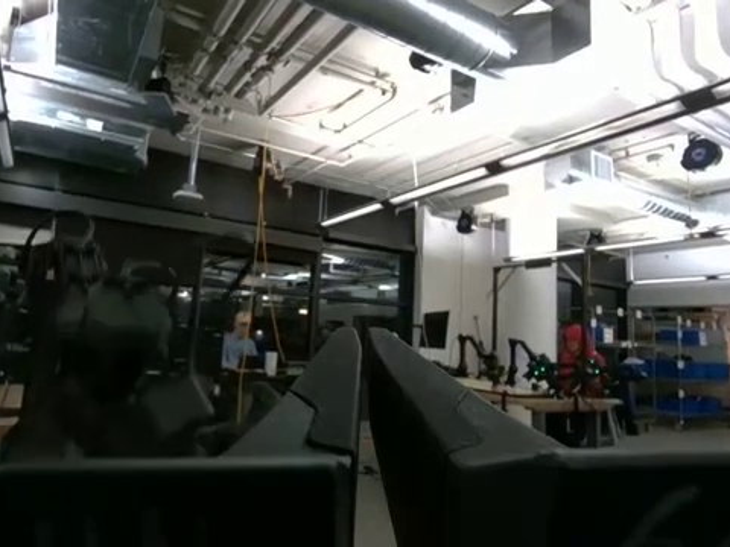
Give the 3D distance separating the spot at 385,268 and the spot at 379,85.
I get 2.342 m.
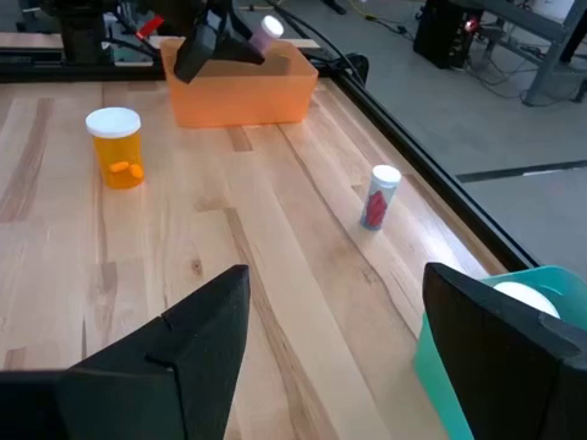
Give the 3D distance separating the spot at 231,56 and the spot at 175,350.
I get 0.457 m.
